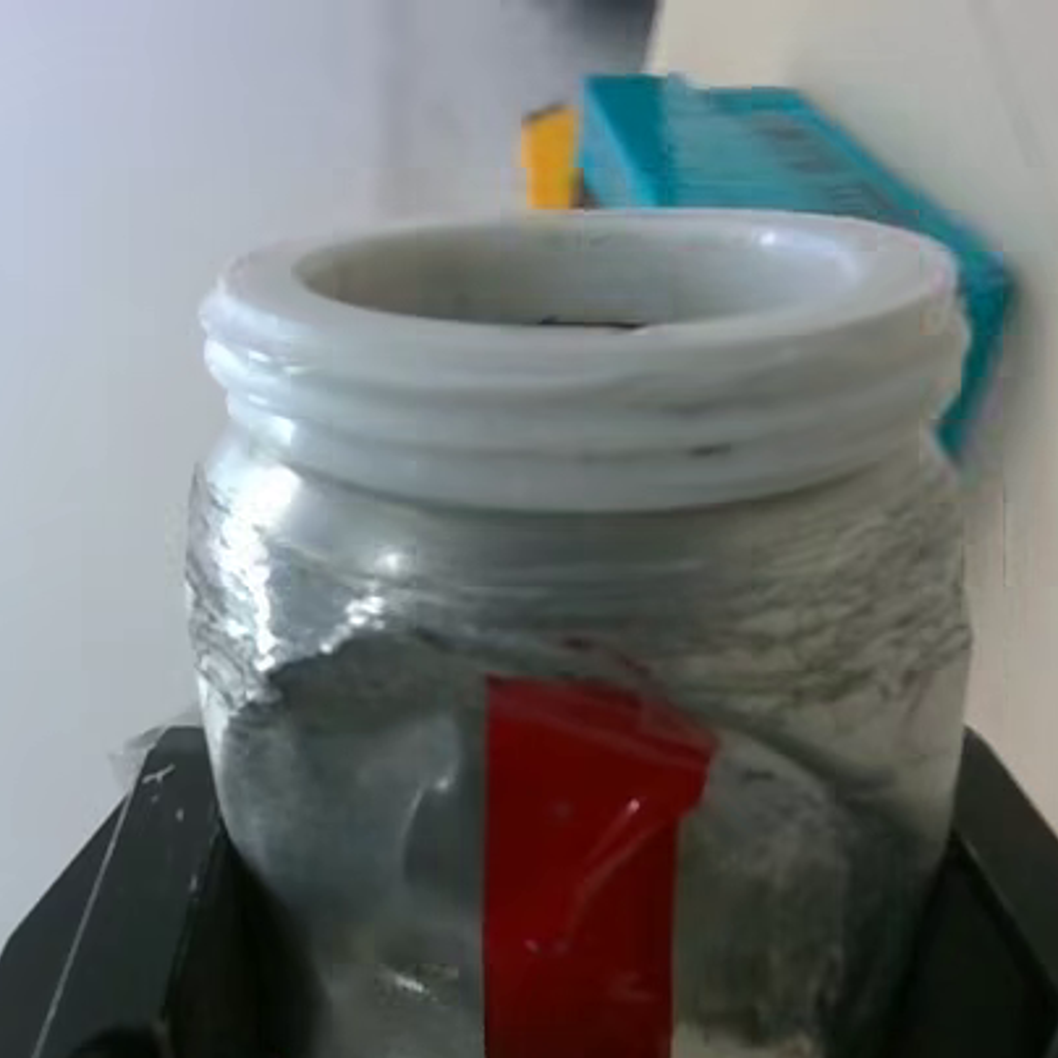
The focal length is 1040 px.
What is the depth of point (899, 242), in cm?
6.8
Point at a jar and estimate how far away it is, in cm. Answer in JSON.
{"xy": [582, 629], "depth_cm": 5.6}
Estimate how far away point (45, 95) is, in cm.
79.1
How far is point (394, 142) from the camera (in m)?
0.817
